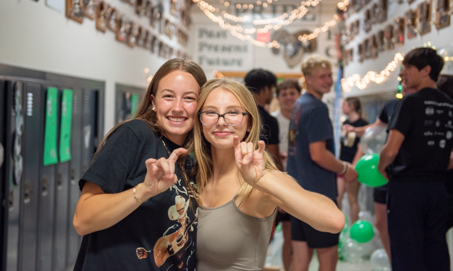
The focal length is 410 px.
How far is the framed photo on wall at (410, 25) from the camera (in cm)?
489.5
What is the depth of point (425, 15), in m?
4.406
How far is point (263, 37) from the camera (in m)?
10.797
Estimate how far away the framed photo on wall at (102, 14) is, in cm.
496.5
